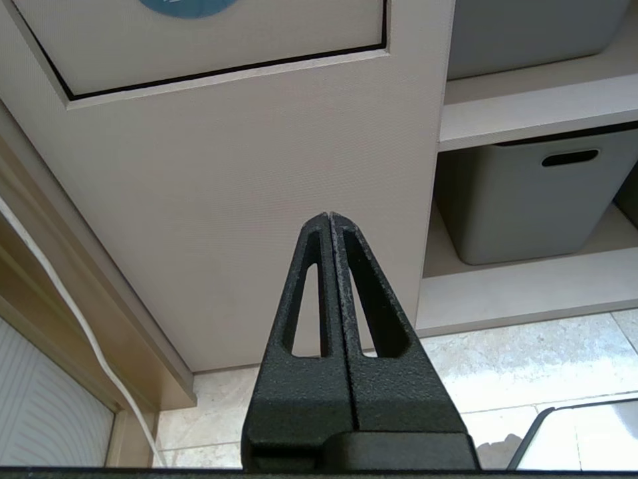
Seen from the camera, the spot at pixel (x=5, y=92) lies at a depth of 367 millimeters.
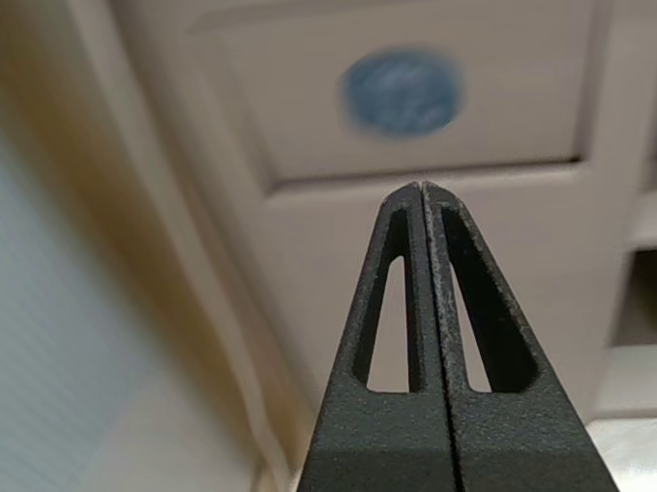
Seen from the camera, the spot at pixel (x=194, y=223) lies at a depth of 585 millimeters.
